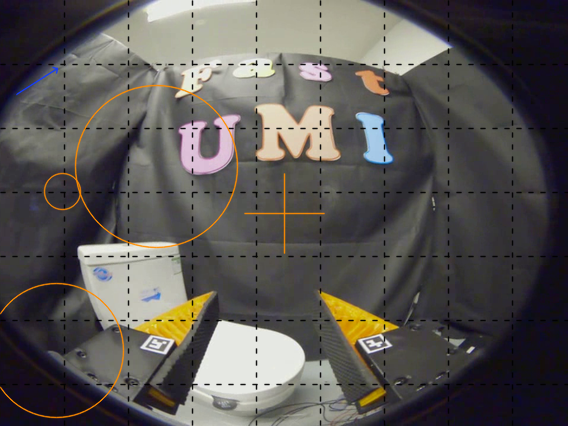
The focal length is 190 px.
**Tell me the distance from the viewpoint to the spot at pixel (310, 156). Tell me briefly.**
Roughly 74.3 cm.

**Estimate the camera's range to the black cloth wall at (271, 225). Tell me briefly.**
I'd say 75.3 cm.

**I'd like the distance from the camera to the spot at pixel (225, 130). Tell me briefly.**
It's about 74.4 cm away.

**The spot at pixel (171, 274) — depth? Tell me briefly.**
Around 52.6 cm.

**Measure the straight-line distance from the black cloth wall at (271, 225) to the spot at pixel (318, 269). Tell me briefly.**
28.0 cm

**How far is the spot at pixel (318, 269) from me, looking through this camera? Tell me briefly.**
73.9 cm, roughly.

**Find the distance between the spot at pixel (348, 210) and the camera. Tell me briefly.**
About 76.0 cm from the camera.

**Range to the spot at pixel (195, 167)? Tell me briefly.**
75.4 cm or so.

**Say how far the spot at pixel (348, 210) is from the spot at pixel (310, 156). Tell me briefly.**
approx 29.3 cm

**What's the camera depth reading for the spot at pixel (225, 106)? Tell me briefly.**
About 74.4 cm.

